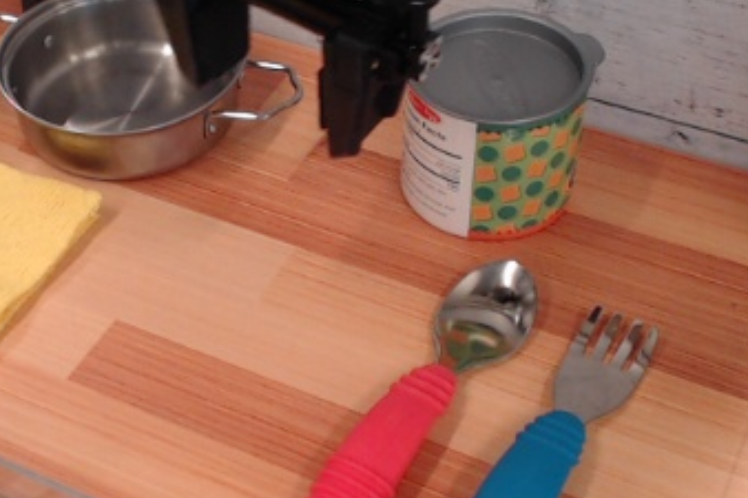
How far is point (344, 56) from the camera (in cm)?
36.3
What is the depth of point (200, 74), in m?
0.420
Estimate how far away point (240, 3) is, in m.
0.420
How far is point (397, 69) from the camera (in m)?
0.368
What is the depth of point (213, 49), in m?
0.420
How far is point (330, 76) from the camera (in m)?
0.373
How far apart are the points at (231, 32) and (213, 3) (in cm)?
1.8
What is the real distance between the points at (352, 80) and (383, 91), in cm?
3.4
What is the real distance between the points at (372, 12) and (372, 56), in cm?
1.2
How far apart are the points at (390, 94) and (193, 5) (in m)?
0.064
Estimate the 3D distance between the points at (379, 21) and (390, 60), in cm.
1.4
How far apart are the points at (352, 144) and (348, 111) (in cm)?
1.5
